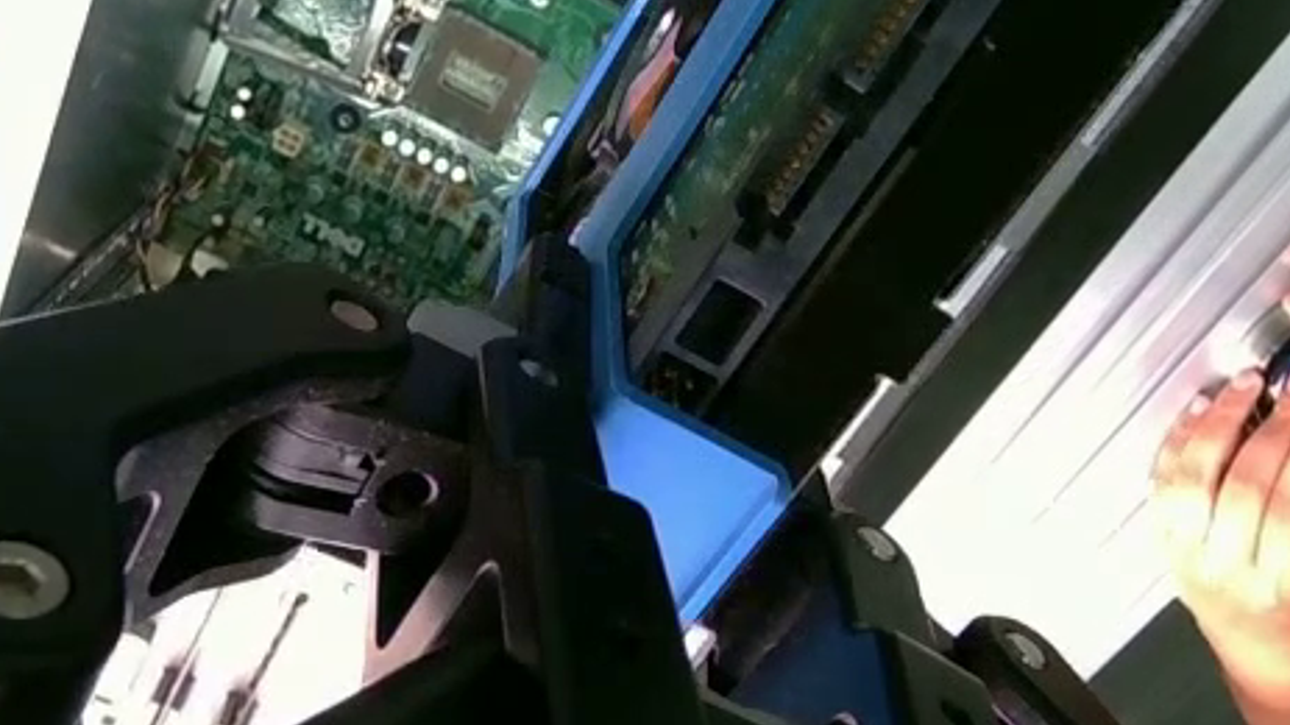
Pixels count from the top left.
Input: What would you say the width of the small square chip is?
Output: 4.1 cm
